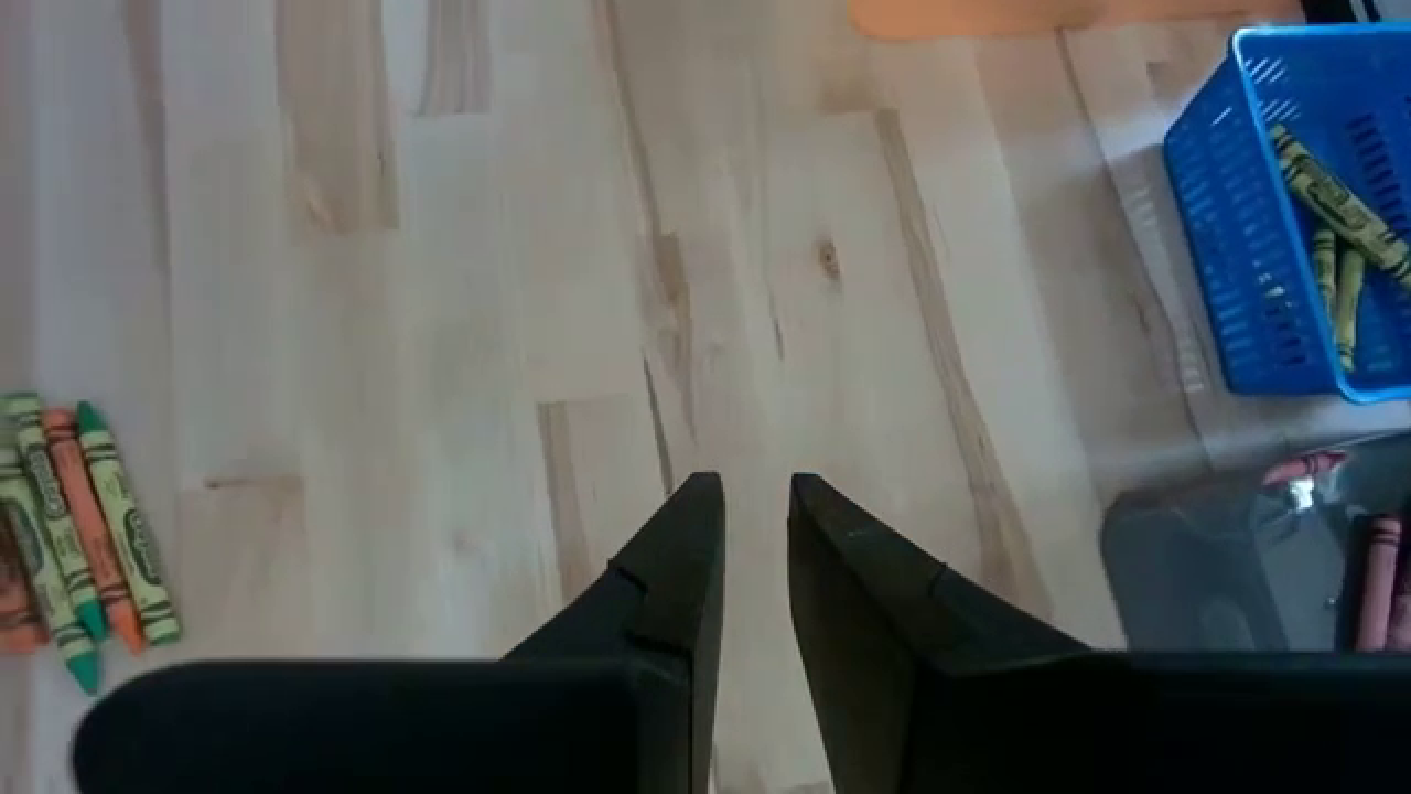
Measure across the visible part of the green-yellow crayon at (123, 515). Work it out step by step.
Real size ~ 9.1 cm
Opposite edges: (85, 403), (167, 643)
Apparent size = sqrt((167 - 85)**2 + (643 - 403)**2) = 254 px
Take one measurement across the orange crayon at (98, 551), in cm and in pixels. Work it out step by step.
Real size ~ 9.1 cm
Opposite edges: (54, 408), (130, 652)
Apparent size = sqrt((130 - 54)**2 + (652 - 408)**2) = 256 px
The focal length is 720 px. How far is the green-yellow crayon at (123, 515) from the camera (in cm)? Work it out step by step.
Depth = focal length * real size / apparent size = 720 * 9.1 / 254 = 25.8 cm
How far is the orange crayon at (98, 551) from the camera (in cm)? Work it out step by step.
Depth = focal length * real size / apparent size = 720 * 9.1 / 256 = 25.6 cm
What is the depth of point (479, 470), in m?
0.270
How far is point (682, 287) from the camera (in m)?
0.294
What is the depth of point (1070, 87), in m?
0.336
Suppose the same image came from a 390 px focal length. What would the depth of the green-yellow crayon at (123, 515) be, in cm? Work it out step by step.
Depth = focal length * real size / apparent size = 390 * 9.1 / 254 = 14.0 cm
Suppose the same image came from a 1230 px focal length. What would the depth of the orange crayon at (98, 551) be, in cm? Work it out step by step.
Depth = focal length * real size / apparent size = 1230 * 9.1 / 256 = 43.7 cm
